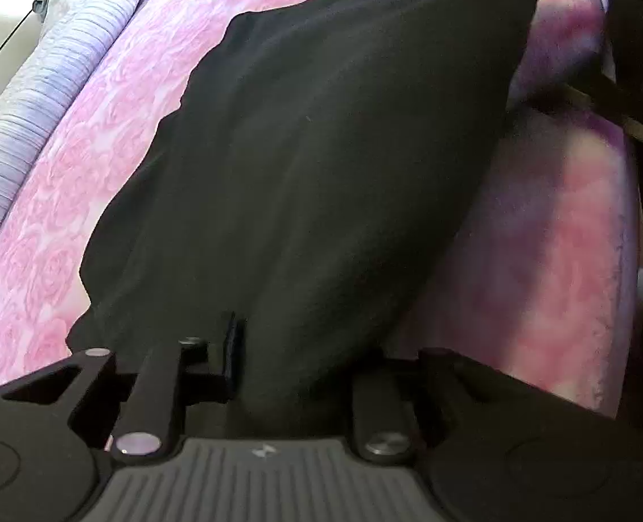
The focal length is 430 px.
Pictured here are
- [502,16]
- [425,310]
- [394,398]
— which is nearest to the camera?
[394,398]

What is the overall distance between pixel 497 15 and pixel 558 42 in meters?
0.092

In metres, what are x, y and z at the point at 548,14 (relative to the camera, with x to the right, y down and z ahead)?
(0.128, -0.128, 0.181)

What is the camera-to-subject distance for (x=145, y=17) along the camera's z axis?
2.160 feet

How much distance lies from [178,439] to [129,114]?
1.577 feet

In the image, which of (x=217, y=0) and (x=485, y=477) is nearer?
(x=485, y=477)

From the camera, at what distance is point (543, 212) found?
5.93 inches

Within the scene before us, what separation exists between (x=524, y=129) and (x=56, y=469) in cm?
19.6

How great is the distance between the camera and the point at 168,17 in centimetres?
56.7

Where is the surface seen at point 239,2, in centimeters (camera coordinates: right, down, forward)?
(-8.6, -29.1, 41.6)

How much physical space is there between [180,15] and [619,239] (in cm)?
61.3

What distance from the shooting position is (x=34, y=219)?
495mm

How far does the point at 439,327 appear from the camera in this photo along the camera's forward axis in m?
0.157

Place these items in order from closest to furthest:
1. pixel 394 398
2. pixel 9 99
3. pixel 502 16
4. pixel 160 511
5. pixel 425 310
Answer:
pixel 160 511
pixel 394 398
pixel 502 16
pixel 425 310
pixel 9 99

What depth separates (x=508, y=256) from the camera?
0.153 meters

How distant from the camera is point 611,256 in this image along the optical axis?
0.428ft

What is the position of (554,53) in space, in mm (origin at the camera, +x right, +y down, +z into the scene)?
(119, -98, 172)

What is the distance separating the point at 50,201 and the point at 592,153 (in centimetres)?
58.2

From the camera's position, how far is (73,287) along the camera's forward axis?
13.36 inches

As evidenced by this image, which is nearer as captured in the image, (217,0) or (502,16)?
(502,16)

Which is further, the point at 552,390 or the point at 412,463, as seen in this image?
the point at 552,390

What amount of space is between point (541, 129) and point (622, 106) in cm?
4.2

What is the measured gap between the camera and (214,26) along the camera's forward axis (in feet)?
1.390
